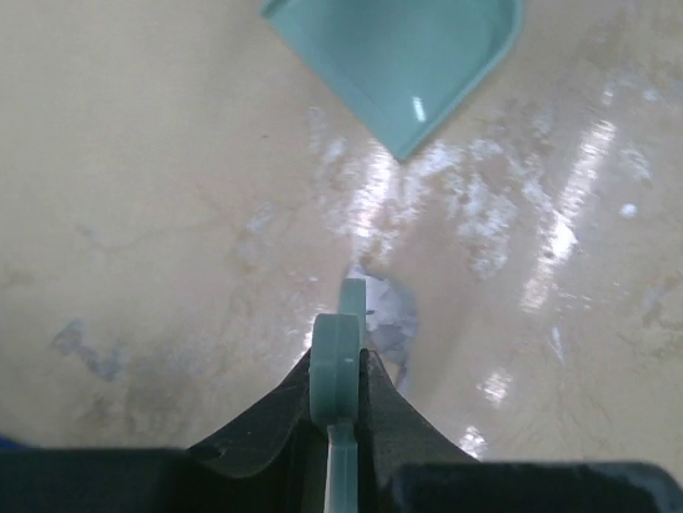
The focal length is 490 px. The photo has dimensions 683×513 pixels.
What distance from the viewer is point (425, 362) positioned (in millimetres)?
338

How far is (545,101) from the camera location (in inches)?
12.71

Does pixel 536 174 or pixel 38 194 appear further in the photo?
pixel 38 194

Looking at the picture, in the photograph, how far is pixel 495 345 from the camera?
0.330 metres

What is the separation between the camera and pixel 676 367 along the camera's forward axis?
1.024 feet

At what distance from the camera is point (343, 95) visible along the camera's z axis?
0.342 m

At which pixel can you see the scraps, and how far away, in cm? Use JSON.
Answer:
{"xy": [392, 327], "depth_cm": 34.0}

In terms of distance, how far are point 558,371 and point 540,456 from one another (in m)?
0.062

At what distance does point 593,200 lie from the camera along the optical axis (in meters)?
0.319

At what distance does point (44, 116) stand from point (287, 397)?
1.218 ft

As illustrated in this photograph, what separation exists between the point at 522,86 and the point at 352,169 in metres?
0.127

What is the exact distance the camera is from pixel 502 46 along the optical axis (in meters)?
0.324

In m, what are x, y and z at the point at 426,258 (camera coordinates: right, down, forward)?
(0.059, 0.002, 0.337)

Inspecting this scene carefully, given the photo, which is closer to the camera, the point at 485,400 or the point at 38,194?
the point at 485,400

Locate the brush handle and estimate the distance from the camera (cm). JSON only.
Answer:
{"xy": [336, 373], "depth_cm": 10.6}

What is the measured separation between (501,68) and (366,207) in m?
0.131

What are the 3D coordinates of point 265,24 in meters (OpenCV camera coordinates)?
(-0.053, -0.163, 0.350)

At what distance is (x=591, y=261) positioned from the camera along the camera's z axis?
0.320 meters

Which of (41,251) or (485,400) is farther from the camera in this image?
(41,251)
